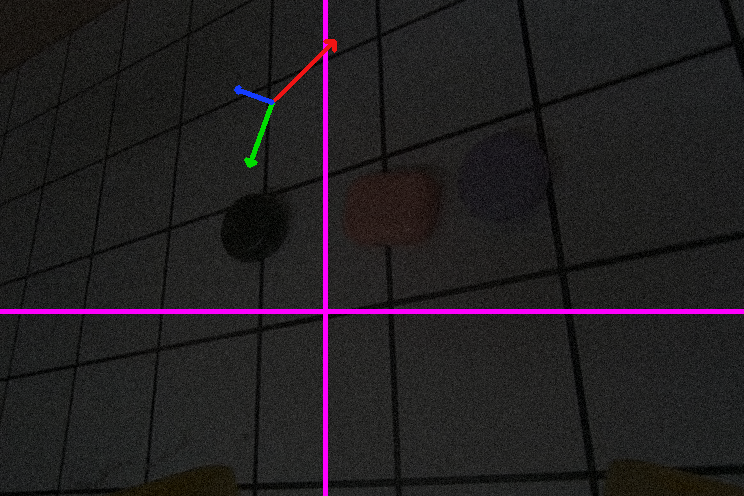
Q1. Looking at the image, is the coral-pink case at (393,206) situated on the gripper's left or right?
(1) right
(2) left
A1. (2)

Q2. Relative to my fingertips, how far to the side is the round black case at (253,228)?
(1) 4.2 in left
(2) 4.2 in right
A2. (1)

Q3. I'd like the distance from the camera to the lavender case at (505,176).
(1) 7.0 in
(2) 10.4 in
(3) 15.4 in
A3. (2)

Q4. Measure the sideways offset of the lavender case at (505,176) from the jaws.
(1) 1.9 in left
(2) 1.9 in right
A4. (2)

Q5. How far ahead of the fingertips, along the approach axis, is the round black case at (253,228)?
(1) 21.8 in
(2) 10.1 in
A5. (2)

